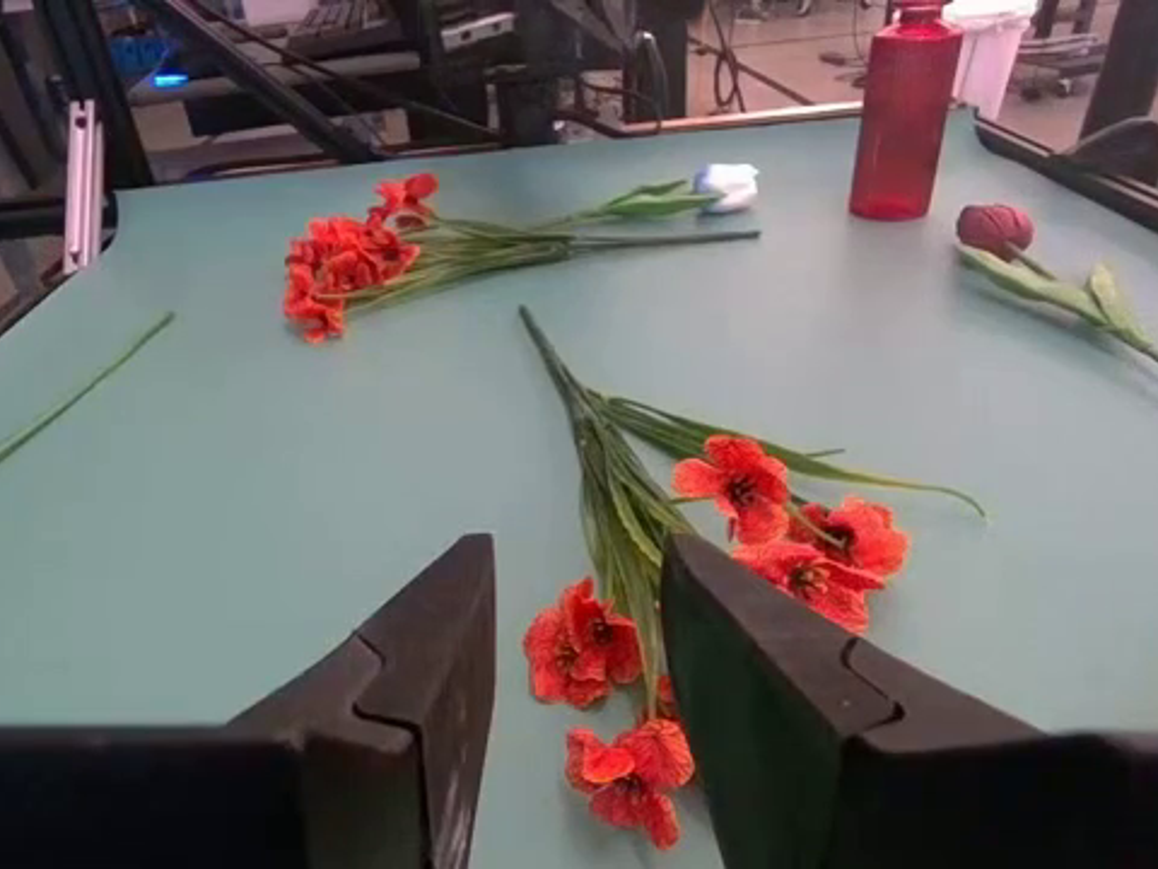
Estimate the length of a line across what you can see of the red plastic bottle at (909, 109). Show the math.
Actual span ≈ 5.2 cm
Opposite edges: (865, 101), (945, 117)
Span in pixels = √((945 - 865)² + (117 - 101)²) = 82 px
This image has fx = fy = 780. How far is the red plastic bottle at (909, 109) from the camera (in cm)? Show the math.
Distance = focal length · actual span / span in pixels = 780 · 5.2 / 82 = 49.5 cm
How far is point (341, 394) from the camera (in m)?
0.414
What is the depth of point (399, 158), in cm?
71.1
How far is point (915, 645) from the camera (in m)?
0.237
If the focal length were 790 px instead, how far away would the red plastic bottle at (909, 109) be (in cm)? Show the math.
Distance = focal length · actual span / span in pixels = 790 · 5.2 / 82 = 50.1 cm
